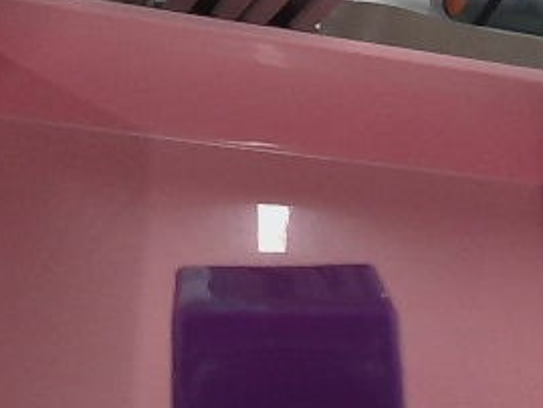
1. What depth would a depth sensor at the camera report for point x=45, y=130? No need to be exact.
353 mm
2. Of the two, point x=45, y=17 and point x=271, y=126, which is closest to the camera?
point x=45, y=17
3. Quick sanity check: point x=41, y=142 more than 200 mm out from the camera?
yes
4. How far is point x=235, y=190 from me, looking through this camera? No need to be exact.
375 mm
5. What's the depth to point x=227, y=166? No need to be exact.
376 mm
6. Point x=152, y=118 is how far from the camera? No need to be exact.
352 mm
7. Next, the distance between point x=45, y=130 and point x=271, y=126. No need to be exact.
86 mm
